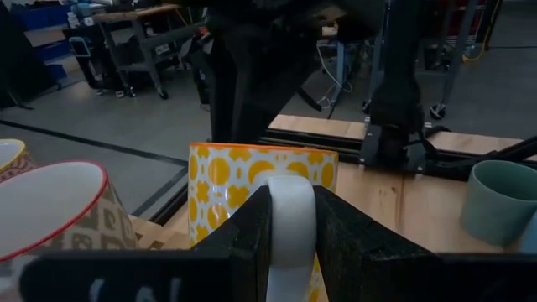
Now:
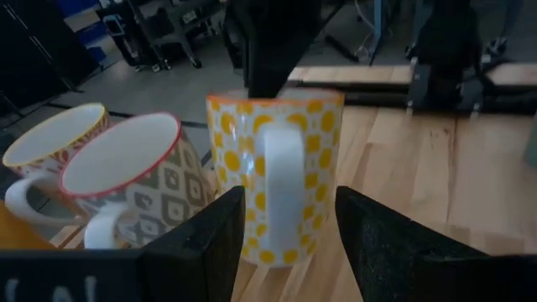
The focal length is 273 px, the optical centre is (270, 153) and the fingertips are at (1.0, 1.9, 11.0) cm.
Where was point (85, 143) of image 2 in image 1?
out of view
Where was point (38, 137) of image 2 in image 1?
out of view
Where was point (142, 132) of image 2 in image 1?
[60, 180]
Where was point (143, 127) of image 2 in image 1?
[61, 174]
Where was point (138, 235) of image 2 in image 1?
out of view
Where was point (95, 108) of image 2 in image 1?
[13, 143]
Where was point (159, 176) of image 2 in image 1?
[64, 242]
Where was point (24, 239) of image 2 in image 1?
out of view
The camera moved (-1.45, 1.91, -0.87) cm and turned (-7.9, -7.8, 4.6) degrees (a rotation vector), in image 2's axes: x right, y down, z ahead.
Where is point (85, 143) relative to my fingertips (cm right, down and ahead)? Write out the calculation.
Same point in image 1: out of view, so can't triangulate
Estimated depth ~ 21.4 cm
Right of the camera ~ -14.7 cm
Down from the camera ~ -0.8 cm
Offset = (right, down, depth) - fingertips = (-14.7, -0.8, 21.4) - (1.0, 1.9, 11.0) = (-15.7, -2.7, 10.4) cm
Between the fingers? no
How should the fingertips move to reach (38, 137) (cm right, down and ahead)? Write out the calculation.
Same point in image 1: out of view, so can't triangulate
Estimated depth ~ 24.8 cm
Right of the camera ~ -21.4 cm
Down from the camera ~ -1.4 cm
Offset = (right, down, depth) - fingertips = (-21.4, -1.4, 24.8) - (1.0, 1.9, 11.0) = (-22.4, -3.3, 13.8) cm
Between the fingers? no
